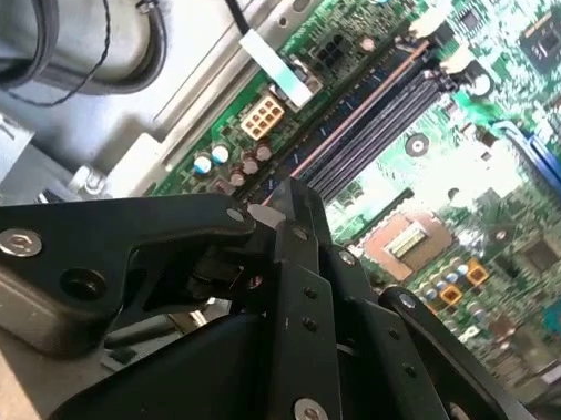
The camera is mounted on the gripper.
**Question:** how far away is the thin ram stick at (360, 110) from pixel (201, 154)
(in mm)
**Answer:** That's roughly 78 mm.

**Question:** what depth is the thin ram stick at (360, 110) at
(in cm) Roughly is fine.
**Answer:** Close to 17 cm.

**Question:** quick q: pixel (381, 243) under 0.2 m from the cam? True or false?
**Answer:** False

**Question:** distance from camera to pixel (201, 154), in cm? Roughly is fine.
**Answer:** Depth: 21 cm.

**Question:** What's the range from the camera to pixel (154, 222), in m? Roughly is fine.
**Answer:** Depth: 0.09 m.

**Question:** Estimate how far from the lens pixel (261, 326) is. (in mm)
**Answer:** Roughly 86 mm from the viewpoint.

